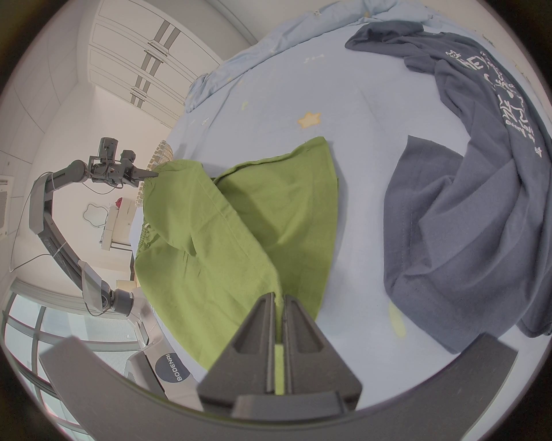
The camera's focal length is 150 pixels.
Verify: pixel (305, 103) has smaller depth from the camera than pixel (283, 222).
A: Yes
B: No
B
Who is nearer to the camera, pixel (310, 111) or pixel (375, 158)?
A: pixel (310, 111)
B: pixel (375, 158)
B
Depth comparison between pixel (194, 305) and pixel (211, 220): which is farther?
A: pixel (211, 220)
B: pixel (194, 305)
B
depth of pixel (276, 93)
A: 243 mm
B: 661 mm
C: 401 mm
A
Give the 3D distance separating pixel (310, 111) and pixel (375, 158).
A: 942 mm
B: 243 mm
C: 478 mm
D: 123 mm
D
